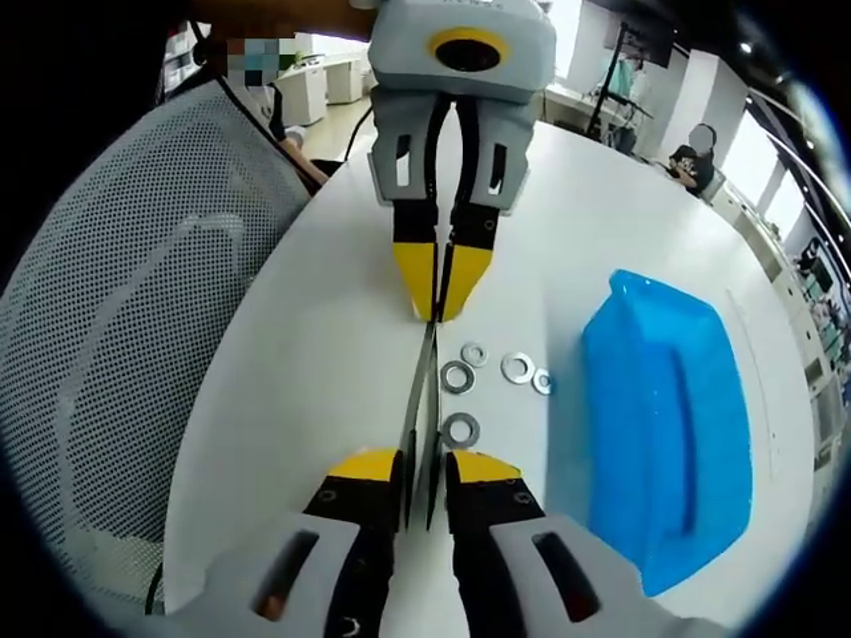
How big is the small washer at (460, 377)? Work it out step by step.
True span ≈ 1.9 cm
Edges: (440, 377), (475, 377)
Apparent span = 475 − 440 = 35 px
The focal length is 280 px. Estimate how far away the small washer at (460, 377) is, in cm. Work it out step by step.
Distance from the camera = focal length × true span ÷ apparent span = 280 × 1.9 ÷ 35 = 15.2 cm
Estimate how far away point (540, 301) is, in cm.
18.1
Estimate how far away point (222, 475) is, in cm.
10.3
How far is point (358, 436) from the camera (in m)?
0.13
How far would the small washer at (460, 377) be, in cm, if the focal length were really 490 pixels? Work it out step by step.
Distance from the camera = focal length × true span ÷ apparent span = 490 × 1.9 ÷ 35 = 26.6 cm
